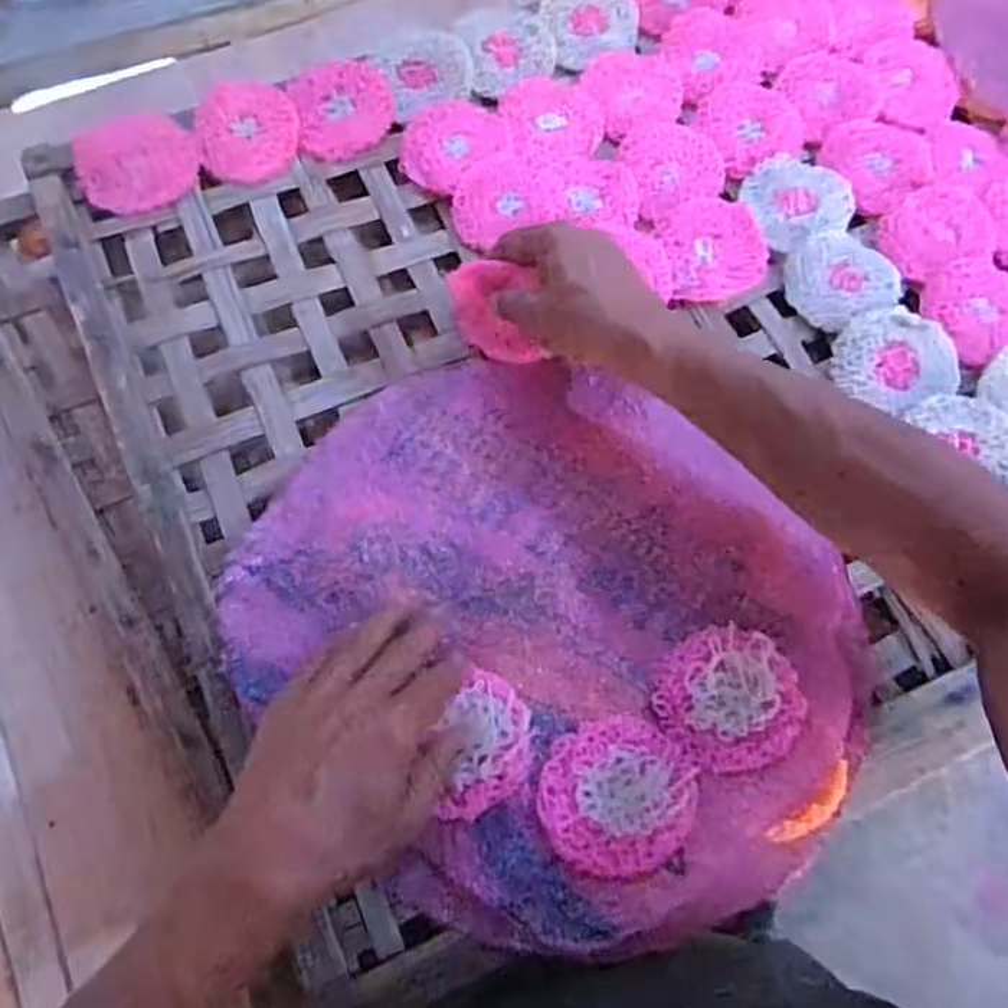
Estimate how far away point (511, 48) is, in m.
0.662
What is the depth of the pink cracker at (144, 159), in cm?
61.0
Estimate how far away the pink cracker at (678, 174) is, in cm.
63.7
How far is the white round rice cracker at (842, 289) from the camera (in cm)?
60.2
